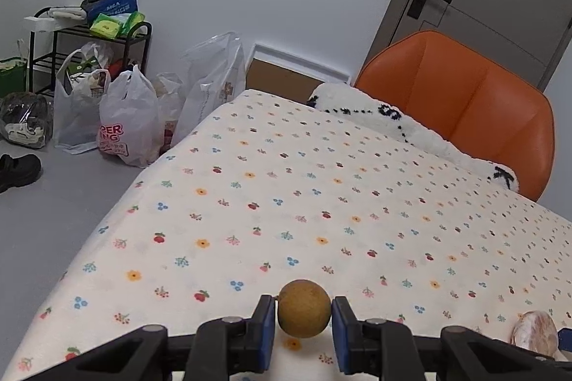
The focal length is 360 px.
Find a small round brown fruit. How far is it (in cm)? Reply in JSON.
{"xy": [302, 301], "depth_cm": 14.9}
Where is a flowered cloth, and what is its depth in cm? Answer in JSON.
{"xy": [278, 191], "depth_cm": 27.7}
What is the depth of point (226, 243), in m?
0.21
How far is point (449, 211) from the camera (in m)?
0.36
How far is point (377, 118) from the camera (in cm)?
70.0
